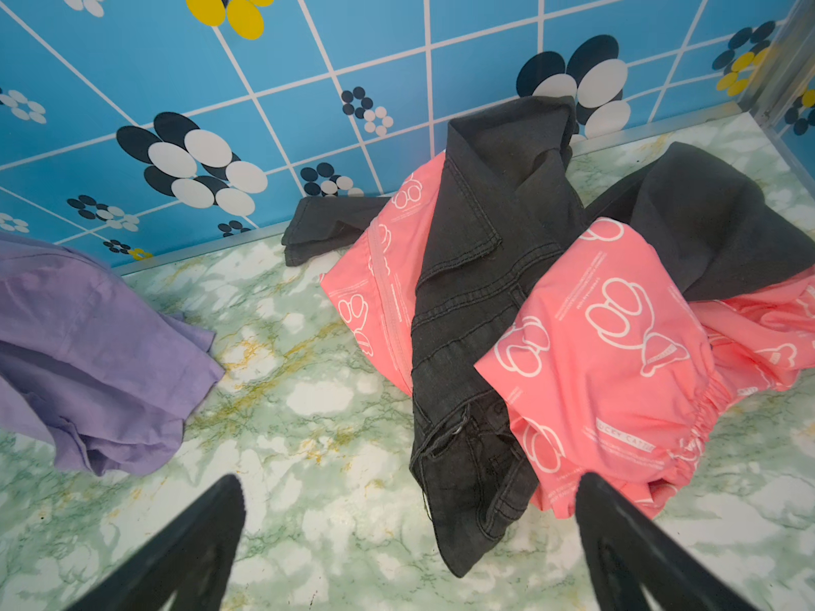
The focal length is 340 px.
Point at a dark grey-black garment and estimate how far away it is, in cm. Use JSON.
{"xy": [731, 249], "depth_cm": 27.1}
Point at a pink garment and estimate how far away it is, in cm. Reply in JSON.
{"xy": [375, 300], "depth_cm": 37.4}
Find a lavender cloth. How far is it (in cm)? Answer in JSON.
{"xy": [35, 344], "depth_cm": 35.4}
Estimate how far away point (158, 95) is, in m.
0.392
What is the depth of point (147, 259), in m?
0.622
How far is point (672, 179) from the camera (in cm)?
33.3
